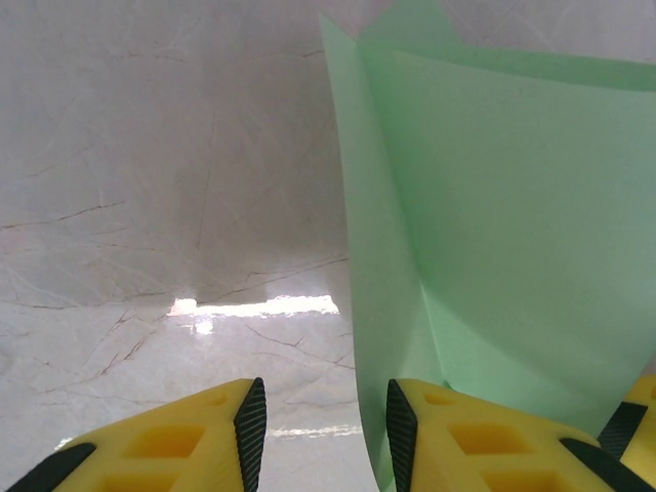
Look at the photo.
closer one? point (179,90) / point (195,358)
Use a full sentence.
Comparing point (179,90) with point (195,358), the nearer to the camera is point (179,90).
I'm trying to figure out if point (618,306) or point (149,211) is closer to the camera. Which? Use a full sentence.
Between point (618,306) and point (149,211), the one that comes first in depth is point (149,211).
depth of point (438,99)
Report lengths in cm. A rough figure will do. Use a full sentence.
The camera's distance to point (438,99) comes out to 10 centimeters.
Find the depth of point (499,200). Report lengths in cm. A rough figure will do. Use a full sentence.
Measured from the camera, point (499,200) is 11 centimeters away.
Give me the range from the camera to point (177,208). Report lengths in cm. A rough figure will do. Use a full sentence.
In this image, the depth of point (177,208) is roughly 10 centimeters.
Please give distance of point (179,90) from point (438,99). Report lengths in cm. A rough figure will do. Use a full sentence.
The actual distance between point (179,90) and point (438,99) is close to 6 centimeters.
